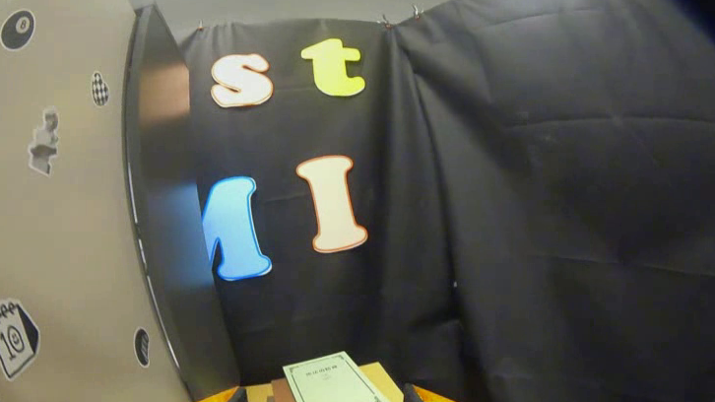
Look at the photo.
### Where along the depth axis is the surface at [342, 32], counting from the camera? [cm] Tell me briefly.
Somewhere near 101.0 cm.

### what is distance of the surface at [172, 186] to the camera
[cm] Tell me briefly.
The camera is 43.8 cm from the surface at [172, 186].

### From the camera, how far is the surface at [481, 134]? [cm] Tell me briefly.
The surface at [481, 134] sits about 79.7 cm away.

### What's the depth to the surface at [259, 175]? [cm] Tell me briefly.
It's about 80.8 cm away.

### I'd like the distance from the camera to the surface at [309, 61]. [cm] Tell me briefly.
Maybe 94.1 cm.

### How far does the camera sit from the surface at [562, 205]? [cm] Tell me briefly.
Roughly 63.1 cm from the viewpoint.

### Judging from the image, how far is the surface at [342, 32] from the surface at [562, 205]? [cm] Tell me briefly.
About 95.3 cm.

